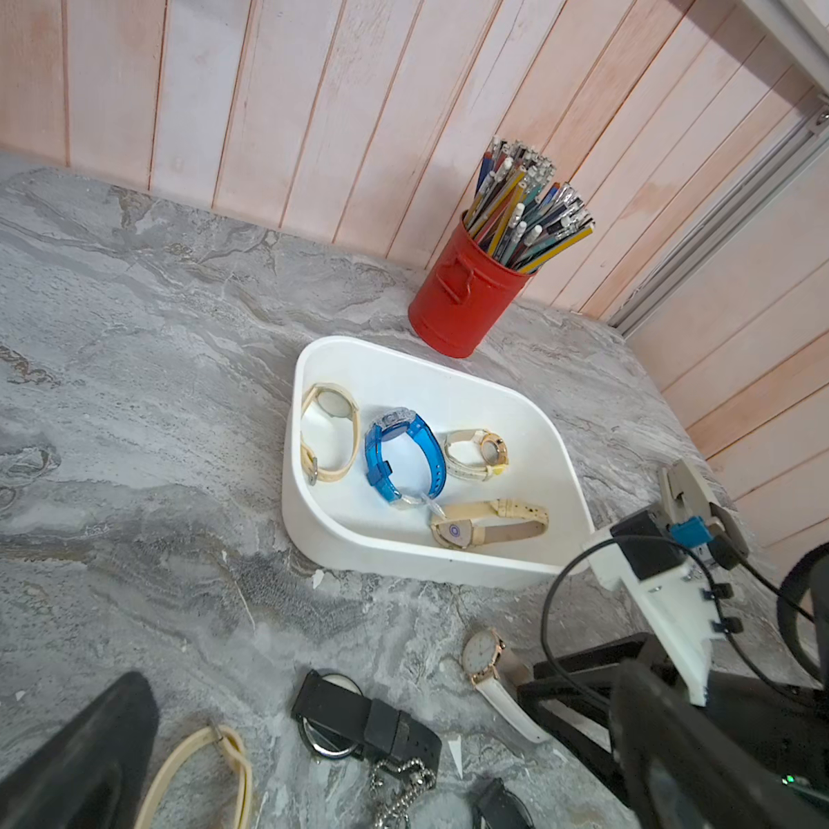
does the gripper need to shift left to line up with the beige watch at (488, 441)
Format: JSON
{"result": false}
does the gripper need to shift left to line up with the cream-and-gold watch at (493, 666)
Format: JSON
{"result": false}
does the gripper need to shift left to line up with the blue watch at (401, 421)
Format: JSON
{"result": false}
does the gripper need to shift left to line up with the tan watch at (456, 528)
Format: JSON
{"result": false}
